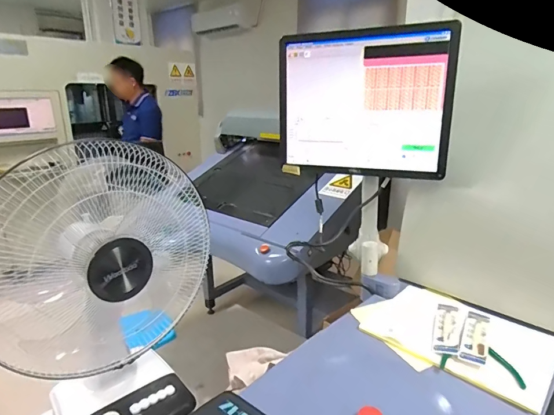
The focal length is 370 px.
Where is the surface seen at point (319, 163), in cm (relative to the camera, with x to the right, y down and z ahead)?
(9.9, -10.4, 87.9)

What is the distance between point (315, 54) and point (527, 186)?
1.709 ft

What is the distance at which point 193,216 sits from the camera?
0.875m

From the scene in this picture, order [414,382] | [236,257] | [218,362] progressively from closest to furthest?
[414,382]
[218,362]
[236,257]

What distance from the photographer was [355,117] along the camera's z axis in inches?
32.23

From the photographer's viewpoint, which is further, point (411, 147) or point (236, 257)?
point (236, 257)

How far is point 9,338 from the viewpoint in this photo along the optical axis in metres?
0.673

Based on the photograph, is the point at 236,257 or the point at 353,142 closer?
the point at 353,142

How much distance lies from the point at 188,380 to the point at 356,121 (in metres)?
0.840

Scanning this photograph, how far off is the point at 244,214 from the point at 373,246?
1084mm

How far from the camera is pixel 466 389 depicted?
609 millimetres

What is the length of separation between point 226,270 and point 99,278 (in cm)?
170.6

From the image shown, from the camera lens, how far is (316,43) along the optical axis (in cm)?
81.3

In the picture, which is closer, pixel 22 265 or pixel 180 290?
pixel 22 265

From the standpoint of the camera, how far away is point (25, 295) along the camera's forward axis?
0.667m

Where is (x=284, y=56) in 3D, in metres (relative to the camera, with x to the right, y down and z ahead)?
(0.017, -0.344, 0.848)

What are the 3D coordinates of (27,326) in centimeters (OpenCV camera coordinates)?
(-45.8, 21.8, 68.3)

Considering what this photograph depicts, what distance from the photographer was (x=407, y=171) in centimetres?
80.8

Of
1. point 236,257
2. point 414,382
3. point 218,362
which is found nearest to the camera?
point 414,382

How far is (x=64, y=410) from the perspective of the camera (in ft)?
2.767

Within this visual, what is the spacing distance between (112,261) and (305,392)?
423 millimetres

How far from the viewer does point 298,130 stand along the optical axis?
87.4 centimetres

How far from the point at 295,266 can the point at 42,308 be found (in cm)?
95.4
